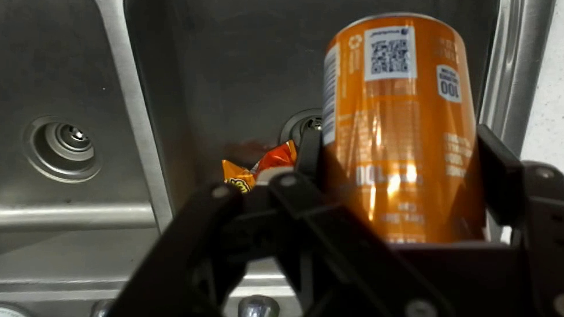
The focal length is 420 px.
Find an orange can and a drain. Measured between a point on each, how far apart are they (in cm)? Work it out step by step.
Orange can: pixel (400, 156), depth: about 13.0 cm
Drain: pixel (59, 147), depth: about 65.5 cm
Offset across the image: about 42.8 cm
Depth offset = 65.5 - 13.0 = 52.5 cm
Straight-line distance = sqrt(offset across the image^2 + depth offset^2) = sqrt(42.8^2 + 52.5^2) = 67.7 cm
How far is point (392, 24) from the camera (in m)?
0.151
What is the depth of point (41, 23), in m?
0.534
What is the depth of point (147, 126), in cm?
45.8
